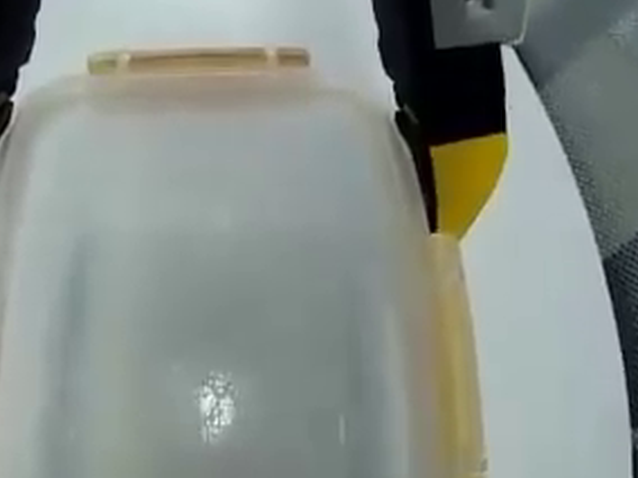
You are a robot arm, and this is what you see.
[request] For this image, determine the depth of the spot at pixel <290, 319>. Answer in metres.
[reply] around 0.160m
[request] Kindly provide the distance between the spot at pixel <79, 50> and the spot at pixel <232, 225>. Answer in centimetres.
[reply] around 15.1cm
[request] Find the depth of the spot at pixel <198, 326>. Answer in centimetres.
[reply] around 15.3cm
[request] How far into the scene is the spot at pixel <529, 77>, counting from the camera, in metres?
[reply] around 0.291m
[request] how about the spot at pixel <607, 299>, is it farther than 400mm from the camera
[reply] no
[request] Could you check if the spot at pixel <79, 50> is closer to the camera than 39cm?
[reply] yes
